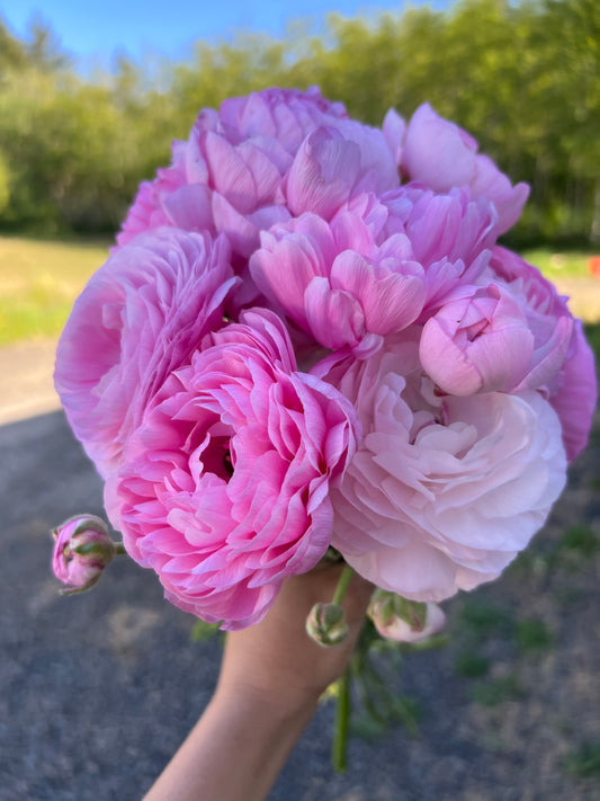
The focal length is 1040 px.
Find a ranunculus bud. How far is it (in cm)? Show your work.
Location: (404, 617)
Endpoints: (368, 608), (442, 625)
Size in the image = sqrt((442 - 368)^2 + (625 - 608)^2) = 76 px
Physical size: about 3.3 cm
Distance from the camera = focal length * physical size / size in the image = 1040 * 3.3 / 76 = 45.2 cm
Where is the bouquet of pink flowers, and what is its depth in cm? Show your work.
Location: (321, 363)
Endpoints: (289, 92), (384, 633)
Size in the image = sqrt((384 - 289)^2 + (633 - 92)^2) = 549 px
Physical size: about 18.5 cm
Distance from the camera = focal length * physical size / size in the image = 1040 * 18.5 / 549 = 35.0 cm
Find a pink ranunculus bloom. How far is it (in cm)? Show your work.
Location: (234, 474)
Endpoints: (194, 612), (277, 319)
Size in the image = sqrt((277 - 194)^2 + (612 - 319)^2) = 305 px
Physical size: about 9.8 cm
Distance from the camera = focal length * physical size / size in the image = 1040 * 9.8 / 305 = 33.4 cm
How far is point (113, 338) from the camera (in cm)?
38.7
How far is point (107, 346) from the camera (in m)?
0.39
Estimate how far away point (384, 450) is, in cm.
34.4
